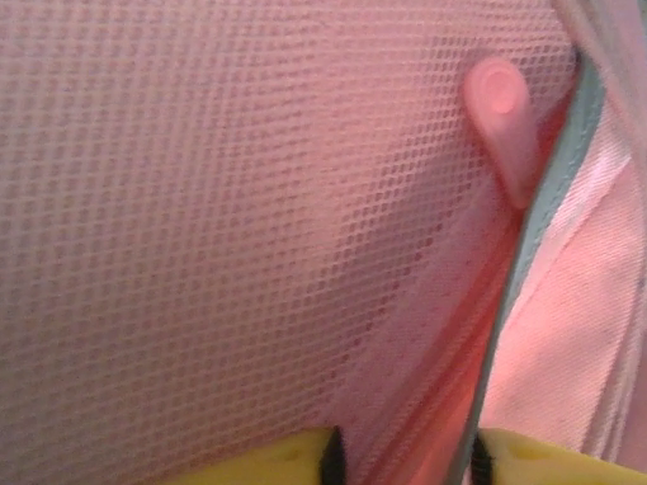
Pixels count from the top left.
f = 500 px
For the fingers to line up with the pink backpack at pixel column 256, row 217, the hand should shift 23 millimeters to the left.
